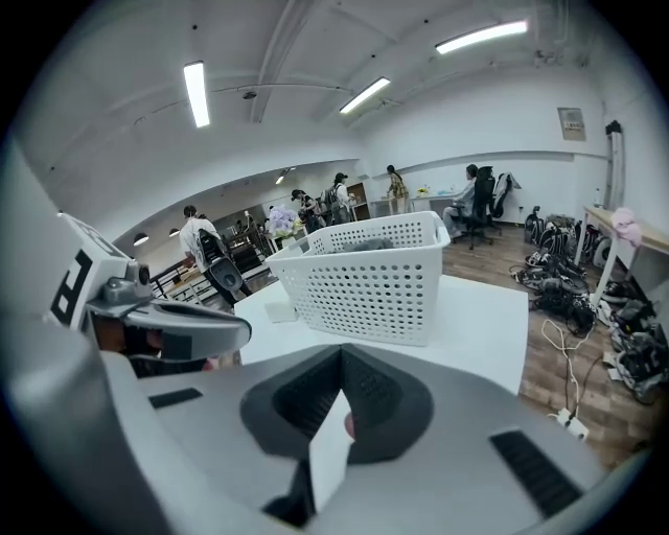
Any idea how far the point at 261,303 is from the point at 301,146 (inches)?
163.6 in
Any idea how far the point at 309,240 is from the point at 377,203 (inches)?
183.2 in
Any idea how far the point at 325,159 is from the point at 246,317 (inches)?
173.7 in
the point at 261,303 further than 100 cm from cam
No
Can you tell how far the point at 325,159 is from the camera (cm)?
371.0 cm
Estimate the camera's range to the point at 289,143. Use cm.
309.0 cm
